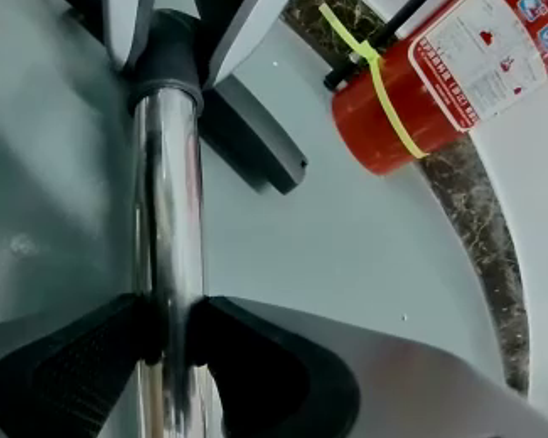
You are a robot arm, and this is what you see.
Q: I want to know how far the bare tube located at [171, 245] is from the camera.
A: 3.9 inches
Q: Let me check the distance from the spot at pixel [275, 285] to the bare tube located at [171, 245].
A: 5.0 inches
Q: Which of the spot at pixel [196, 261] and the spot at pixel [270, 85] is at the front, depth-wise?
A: the spot at pixel [196, 261]
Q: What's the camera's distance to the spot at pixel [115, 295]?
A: 5.2 inches
